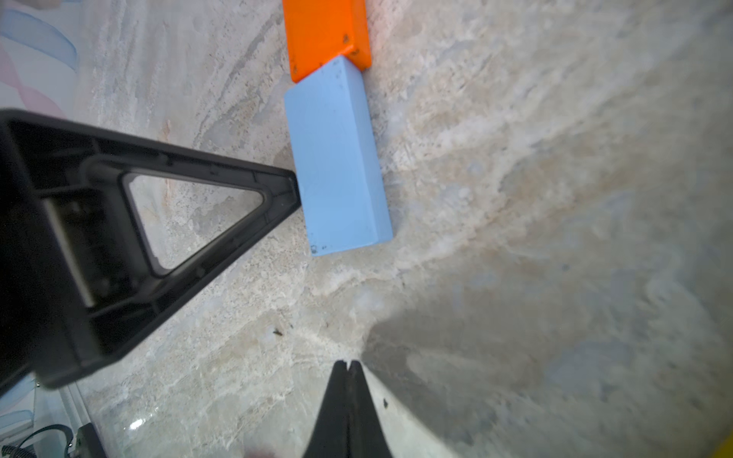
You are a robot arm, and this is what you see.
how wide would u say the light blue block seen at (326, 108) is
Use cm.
3.1 centimetres

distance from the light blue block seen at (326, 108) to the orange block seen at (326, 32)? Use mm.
24 millimetres

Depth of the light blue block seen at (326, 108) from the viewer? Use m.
0.089 metres

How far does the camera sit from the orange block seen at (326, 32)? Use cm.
8.8 centimetres

